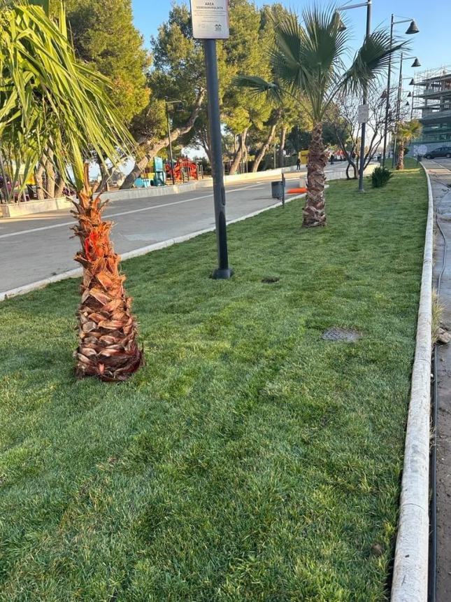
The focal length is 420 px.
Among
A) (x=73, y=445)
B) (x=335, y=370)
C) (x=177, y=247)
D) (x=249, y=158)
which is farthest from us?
(x=249, y=158)

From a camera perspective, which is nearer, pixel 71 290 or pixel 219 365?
pixel 219 365

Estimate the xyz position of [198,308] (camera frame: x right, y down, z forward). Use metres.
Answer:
(-0.31, 0.09, 4.95)

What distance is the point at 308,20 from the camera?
800cm

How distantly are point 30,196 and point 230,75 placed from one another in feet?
51.1

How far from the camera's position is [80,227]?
9.69 ft

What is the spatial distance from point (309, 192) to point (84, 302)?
25.0 feet

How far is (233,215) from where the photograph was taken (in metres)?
14.0

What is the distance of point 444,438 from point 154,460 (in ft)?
6.12

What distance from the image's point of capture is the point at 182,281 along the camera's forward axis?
630 cm

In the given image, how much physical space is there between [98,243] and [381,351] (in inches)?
95.6

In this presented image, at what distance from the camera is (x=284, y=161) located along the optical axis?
66312 mm

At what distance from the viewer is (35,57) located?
7.11 ft

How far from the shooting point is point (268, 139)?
4566cm

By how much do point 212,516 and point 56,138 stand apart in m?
2.26

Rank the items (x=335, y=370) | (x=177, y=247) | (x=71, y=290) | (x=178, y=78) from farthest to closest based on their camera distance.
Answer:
(x=178, y=78) > (x=177, y=247) > (x=71, y=290) > (x=335, y=370)

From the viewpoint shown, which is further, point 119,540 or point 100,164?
point 100,164

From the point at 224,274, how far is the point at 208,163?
2060 inches

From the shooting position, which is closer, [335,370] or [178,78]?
[335,370]

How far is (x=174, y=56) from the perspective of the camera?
88.1 ft

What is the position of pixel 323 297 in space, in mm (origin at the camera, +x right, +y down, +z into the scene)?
(1164, -37, 5031)

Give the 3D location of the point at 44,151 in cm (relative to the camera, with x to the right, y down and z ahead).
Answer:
(-110, -90, 256)

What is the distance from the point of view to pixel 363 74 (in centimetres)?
866
